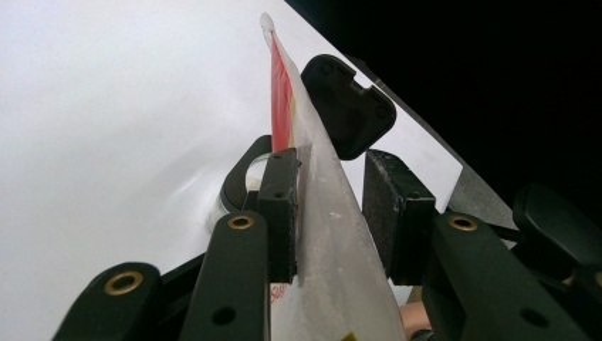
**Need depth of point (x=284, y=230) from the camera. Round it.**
8 centimeters

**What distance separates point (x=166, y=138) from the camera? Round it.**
30 centimeters

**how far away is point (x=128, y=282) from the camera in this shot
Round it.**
6 centimeters

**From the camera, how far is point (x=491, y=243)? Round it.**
7 centimeters

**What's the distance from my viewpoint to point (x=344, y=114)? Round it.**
22 centimeters

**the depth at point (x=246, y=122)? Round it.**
35 centimeters

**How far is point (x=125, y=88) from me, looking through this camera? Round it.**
31 centimeters

